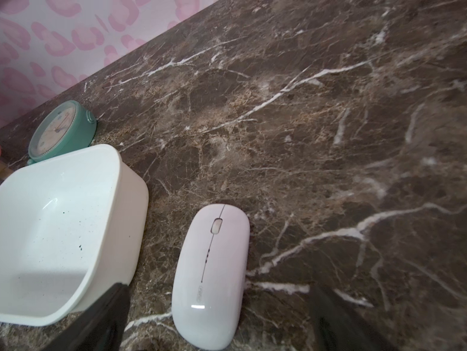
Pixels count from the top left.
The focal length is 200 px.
Can you tell me the distance from the gripper's fingers to the glossy white mouse? A rough figure will do.
7 cm
How far does the hand have to reach forward to get level with the green alarm clock? A rough figure will do.
28 cm
The green alarm clock is the target. How far do I shift sideways and vertically to align? A rough figure will do.
26 cm left, then 0 cm up
